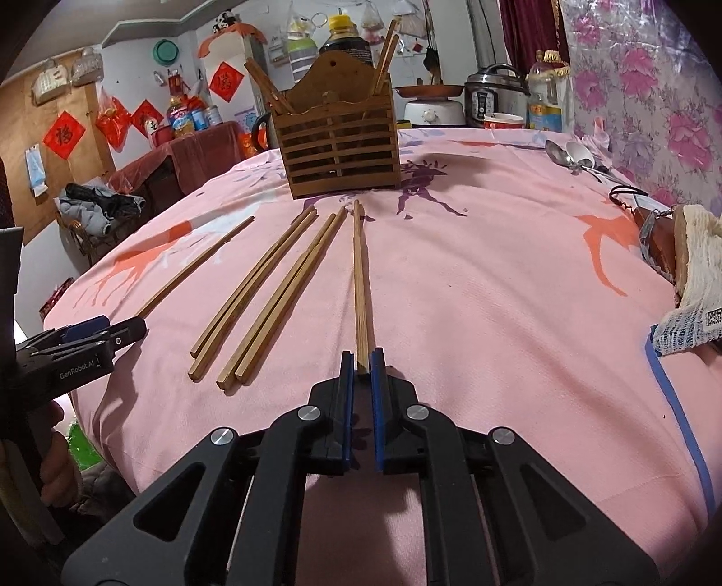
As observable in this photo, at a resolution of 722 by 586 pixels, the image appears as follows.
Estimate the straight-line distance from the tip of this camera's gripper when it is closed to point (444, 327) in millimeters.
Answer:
45

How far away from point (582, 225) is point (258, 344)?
257 millimetres

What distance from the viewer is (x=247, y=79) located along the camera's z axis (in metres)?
1.814

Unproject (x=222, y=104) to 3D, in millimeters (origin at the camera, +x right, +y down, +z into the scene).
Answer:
(-1330, -1760, 1984)

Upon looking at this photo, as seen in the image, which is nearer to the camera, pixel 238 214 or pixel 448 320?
pixel 448 320

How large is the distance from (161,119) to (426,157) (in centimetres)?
302.0

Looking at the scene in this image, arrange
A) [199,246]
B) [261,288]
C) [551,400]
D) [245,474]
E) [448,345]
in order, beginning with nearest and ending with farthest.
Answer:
[245,474] → [551,400] → [448,345] → [261,288] → [199,246]

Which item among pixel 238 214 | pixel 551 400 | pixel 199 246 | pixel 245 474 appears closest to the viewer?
pixel 245 474

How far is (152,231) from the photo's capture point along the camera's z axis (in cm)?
39.9

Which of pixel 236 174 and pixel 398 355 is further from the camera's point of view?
pixel 236 174

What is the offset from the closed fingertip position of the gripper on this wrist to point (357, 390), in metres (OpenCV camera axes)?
(-0.003, 0.009, -0.013)

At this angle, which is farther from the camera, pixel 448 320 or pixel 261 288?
pixel 261 288

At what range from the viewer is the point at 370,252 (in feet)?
0.676

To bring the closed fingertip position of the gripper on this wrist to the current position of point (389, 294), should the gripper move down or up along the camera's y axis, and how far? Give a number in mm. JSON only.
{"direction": "up", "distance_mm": 33}

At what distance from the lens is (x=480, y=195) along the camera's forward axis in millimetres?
261

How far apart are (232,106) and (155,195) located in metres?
1.138

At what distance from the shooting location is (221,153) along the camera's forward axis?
1.747 meters

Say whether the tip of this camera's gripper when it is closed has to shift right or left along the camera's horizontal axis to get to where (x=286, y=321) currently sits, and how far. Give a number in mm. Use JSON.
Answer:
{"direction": "left", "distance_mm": 46}

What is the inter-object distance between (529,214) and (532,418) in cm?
19.7

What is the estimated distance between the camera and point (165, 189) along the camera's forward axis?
154.6 centimetres

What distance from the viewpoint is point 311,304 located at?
0.170 m

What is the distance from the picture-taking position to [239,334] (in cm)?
15.7

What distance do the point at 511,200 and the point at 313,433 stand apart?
0.892 ft

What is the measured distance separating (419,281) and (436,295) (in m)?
0.016

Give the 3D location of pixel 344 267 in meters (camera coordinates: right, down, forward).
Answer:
(-0.012, -0.015, 0.197)

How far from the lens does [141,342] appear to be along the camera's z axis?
16.3 centimetres

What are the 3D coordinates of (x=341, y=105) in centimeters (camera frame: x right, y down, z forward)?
(-2.3, -20.7, 26.4)
